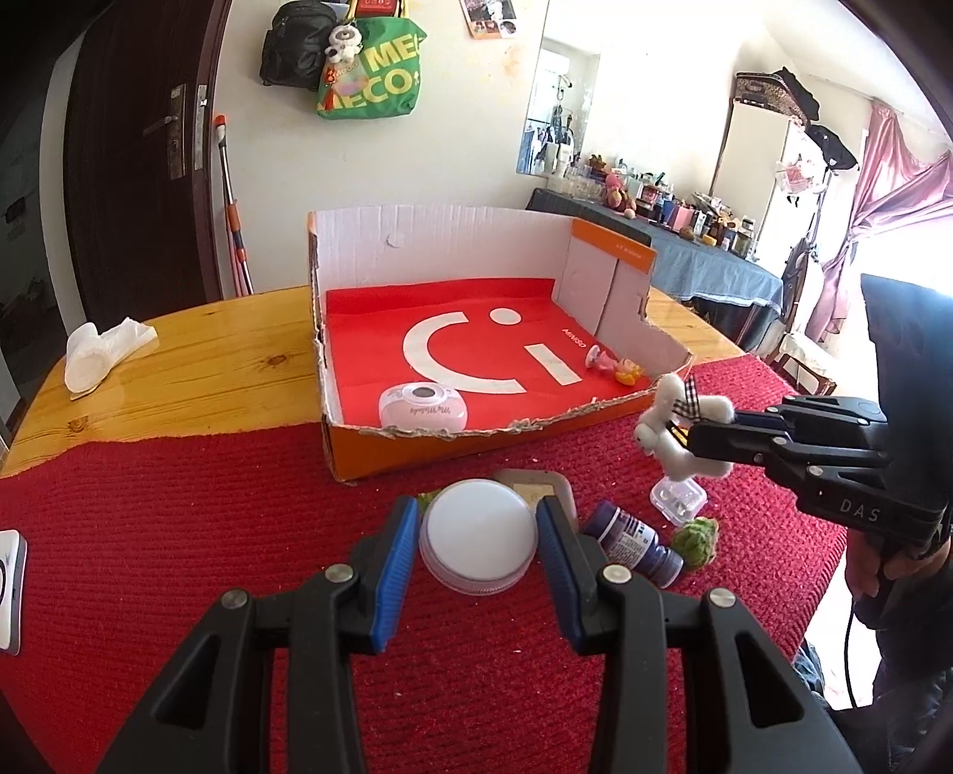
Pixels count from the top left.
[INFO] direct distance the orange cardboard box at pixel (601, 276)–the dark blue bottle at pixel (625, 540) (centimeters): 27.6
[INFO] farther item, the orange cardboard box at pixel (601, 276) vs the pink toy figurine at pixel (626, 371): orange cardboard box
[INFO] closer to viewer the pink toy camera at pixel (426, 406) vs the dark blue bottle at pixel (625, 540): dark blue bottle
